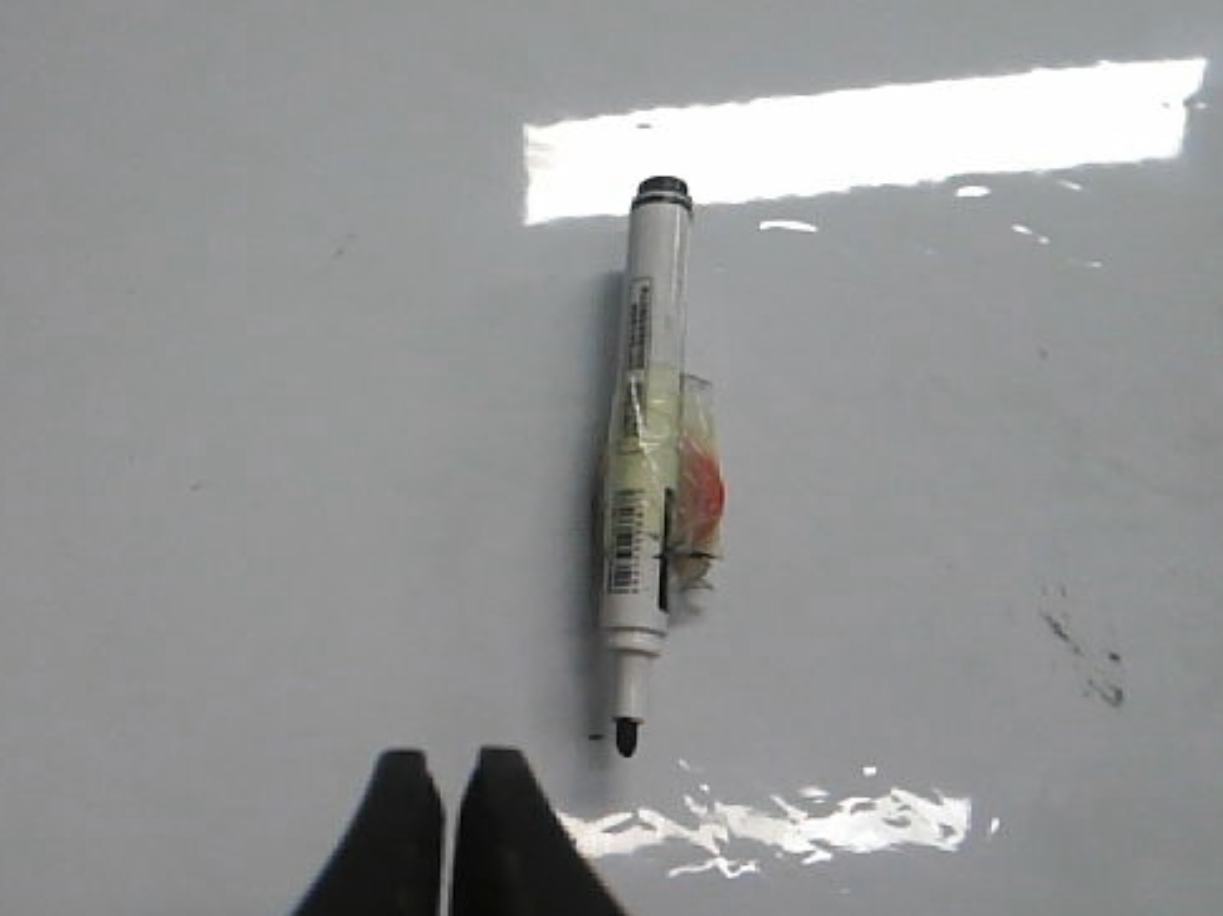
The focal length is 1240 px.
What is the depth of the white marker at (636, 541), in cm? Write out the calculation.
Physical size ≈ 13.7 cm
Edge pixels: (621, 753), (662, 176)
Apparent size = sqrt((662 - 621)^2 + (753 - 176)^2) = 578 px
Depth = focal length * physical size / apparent size = 1240 * 13.7 / 578 = 29.4 cm
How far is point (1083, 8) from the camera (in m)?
0.349
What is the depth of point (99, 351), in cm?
31.6
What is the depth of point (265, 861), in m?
0.276
